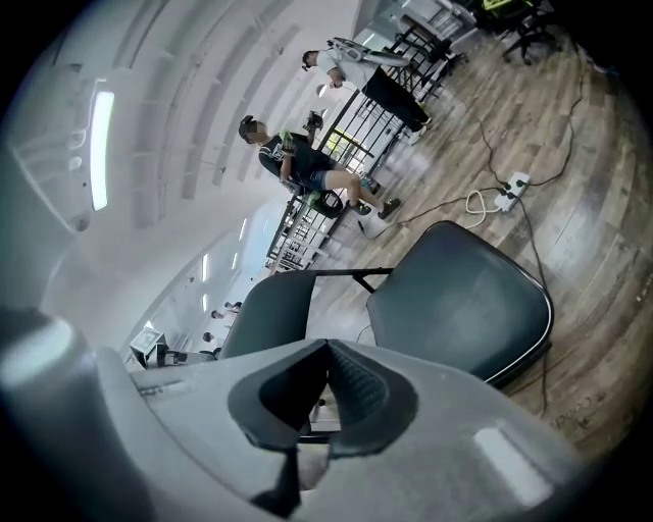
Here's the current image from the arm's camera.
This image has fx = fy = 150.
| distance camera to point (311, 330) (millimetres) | 1828 |
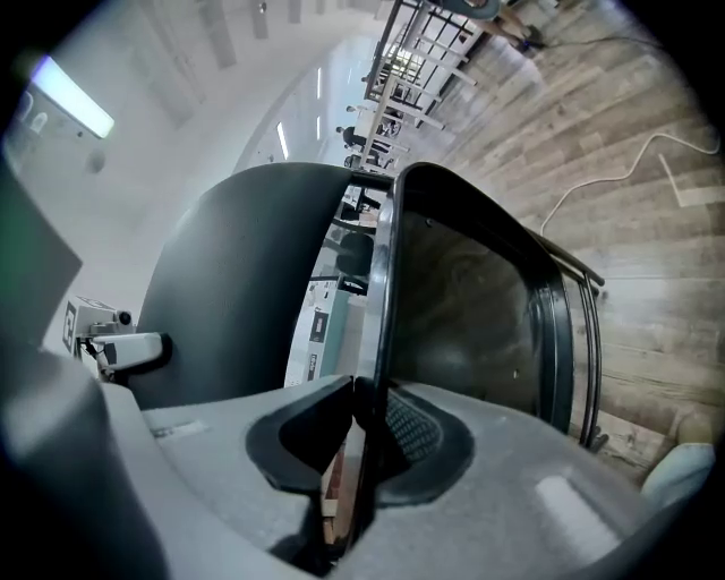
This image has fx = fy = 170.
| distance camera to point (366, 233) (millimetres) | 1183 |
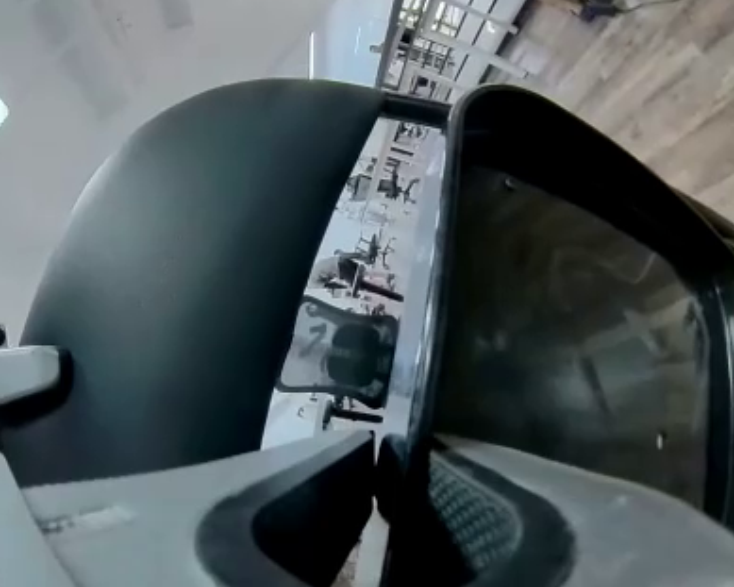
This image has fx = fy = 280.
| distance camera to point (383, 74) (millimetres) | 2354 |
